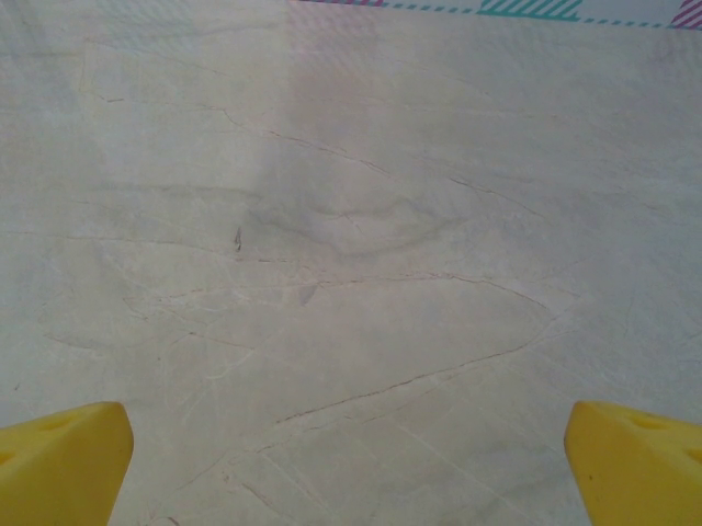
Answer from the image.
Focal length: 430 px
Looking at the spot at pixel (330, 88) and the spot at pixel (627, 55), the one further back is the spot at pixel (627, 55).
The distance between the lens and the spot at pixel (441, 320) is 6.8 inches.
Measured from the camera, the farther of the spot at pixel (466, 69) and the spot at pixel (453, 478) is the spot at pixel (466, 69).
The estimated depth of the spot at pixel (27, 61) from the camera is 10.7 inches.
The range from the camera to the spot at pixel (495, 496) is 5.3 inches.
